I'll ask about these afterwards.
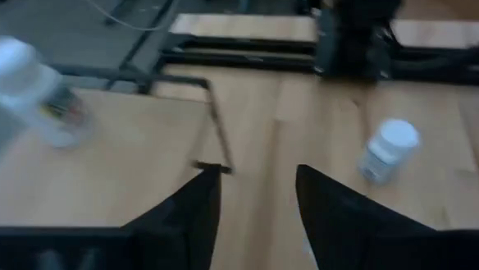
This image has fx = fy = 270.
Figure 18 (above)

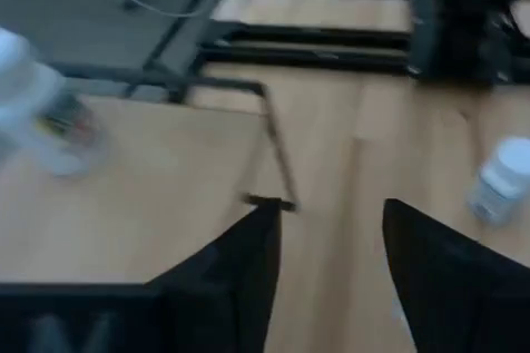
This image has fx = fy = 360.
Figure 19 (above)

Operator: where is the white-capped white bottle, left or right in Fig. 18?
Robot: Left
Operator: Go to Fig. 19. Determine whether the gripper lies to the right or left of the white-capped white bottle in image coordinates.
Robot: Right
